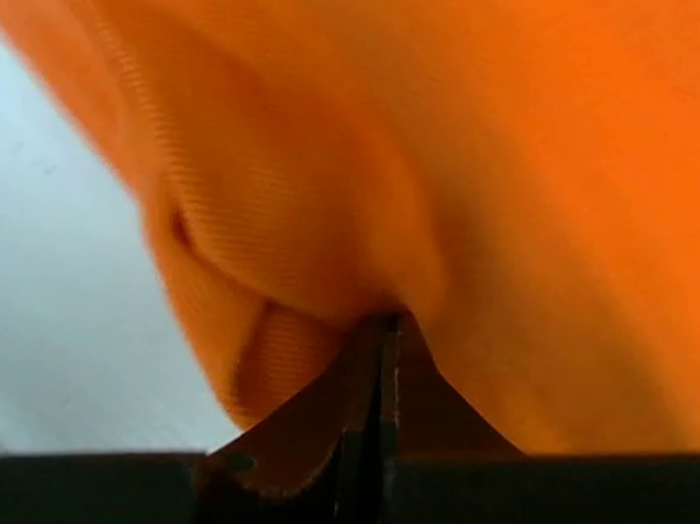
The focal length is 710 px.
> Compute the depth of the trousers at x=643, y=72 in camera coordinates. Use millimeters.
Approximately 131 millimeters.
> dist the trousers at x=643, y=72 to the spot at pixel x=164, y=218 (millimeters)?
99 millimeters
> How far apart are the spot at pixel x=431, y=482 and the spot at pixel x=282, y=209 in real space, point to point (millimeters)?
I'd say 109 millimeters.
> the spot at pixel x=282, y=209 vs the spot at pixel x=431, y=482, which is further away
The spot at pixel x=282, y=209 sits farther back.
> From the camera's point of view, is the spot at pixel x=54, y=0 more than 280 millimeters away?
no
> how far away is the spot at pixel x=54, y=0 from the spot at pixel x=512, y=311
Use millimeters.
Roughly 112 millimeters.
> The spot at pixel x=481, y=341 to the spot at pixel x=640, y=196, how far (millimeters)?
Around 45 millimeters.
